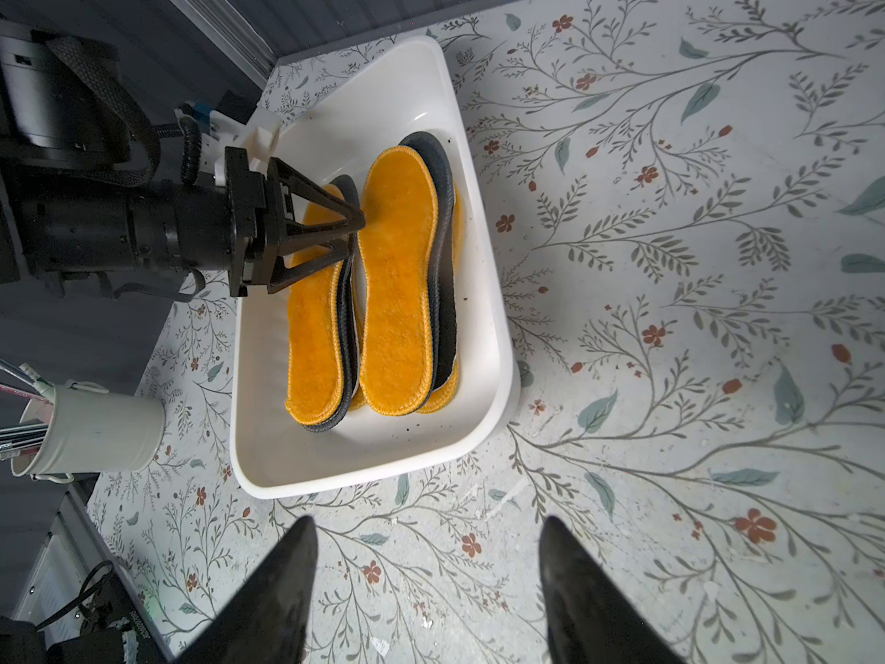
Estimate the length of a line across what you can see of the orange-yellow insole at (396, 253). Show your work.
True size ≈ 23.2 cm
Edges: (392, 415), (400, 146)
Size in pixels = sqrt((400 - 392)^2 + (415 - 146)^2) = 269 px
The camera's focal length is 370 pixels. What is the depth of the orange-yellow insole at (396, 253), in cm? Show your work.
Distance = focal length * true size / size in pixels = 370 * 23.2 / 269 = 31.9 cm
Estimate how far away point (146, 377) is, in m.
0.548
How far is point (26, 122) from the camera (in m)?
0.182
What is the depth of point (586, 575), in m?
0.073
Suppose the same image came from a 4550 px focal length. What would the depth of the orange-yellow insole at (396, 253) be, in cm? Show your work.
Distance = focal length * true size / size in pixels = 4550 * 23.2 / 269 = 392.4 cm
